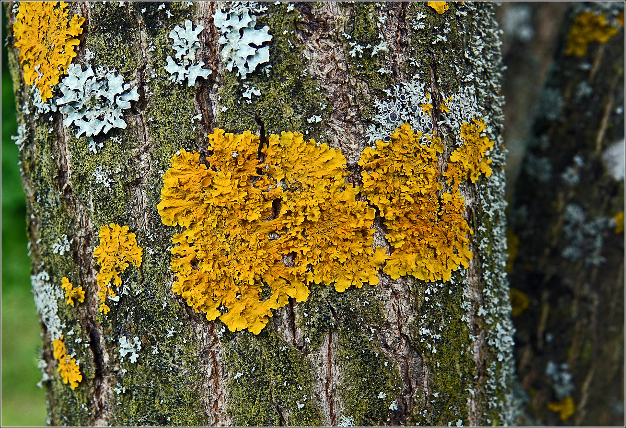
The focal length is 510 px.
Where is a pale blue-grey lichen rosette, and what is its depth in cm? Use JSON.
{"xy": [94, 100], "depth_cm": 19.4}
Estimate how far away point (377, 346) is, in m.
0.199
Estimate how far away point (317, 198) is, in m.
0.189
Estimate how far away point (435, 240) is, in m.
0.199
